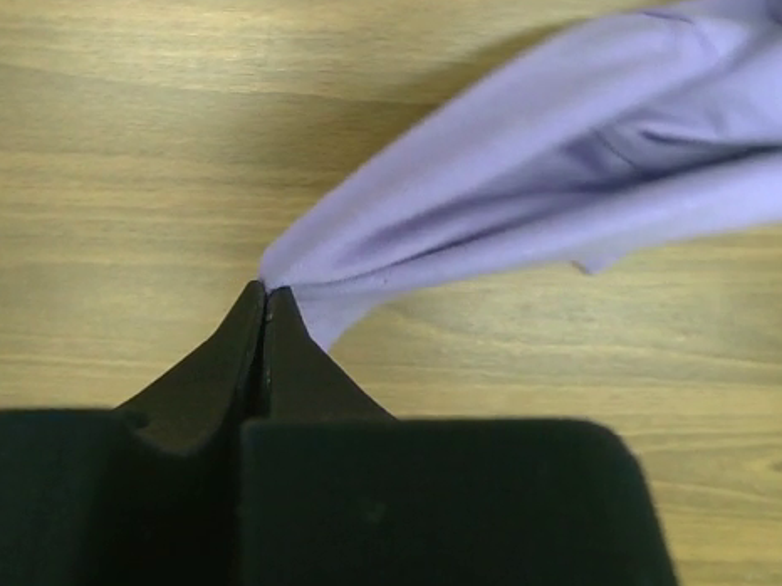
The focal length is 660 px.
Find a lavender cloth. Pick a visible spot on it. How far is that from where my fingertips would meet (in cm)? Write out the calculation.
Where the fingertips would meet: at (269, 287), depth ≈ 14.9 cm
Lavender cloth: at (668, 123), depth ≈ 24.6 cm
Ahead = object depth − fingertip depth = 24.6 − 14.9 = 9.7 cm
Right of the fingertips ≈ 14.7 cm
Down from the fingertips ≈ -5.1 cm
Distance = √(ahead² + right² + down²) = √(9.7² + 14.7² + (-5.1)²) = 18.3 cm
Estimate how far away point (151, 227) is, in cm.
25.2
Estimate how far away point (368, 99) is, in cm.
24.5
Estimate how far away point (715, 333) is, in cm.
26.4
